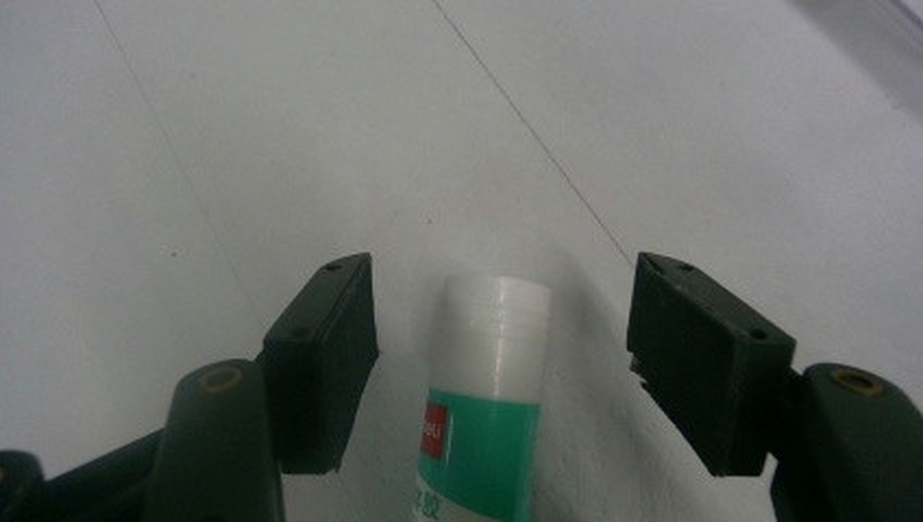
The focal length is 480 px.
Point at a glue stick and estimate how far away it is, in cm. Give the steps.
Location: (490, 327)
Endpoints: (430, 396), (539, 408)
Apparent size = √((539 − 430)² + (408 − 396)²) = 110 px
True size ≈ 2.3 cm
Distance = focal length × true size ÷ apparent size = 480 × 2.3 ÷ 110 = 10.0 cm
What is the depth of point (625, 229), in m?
0.128
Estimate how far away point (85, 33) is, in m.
0.149
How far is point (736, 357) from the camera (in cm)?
6.5
